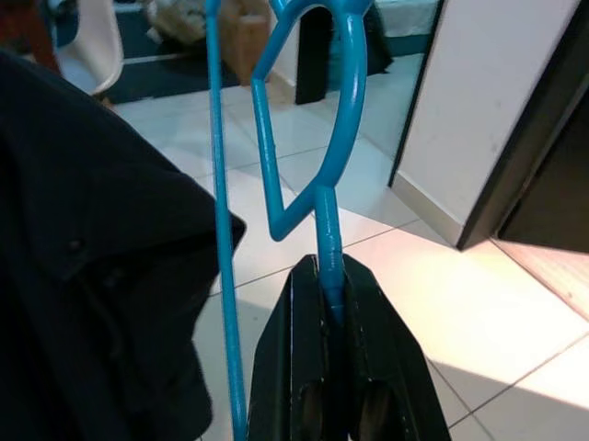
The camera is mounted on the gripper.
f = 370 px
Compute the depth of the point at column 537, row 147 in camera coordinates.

Roughly 100.8 cm.

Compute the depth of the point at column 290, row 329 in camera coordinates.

Roughly 7.4 cm.

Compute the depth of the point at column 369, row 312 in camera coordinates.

Roughly 7.6 cm.

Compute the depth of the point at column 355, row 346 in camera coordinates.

Roughly 6.9 cm.

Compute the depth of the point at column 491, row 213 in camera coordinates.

Roughly 115.2 cm.

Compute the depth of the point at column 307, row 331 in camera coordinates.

Roughly 7.2 cm.

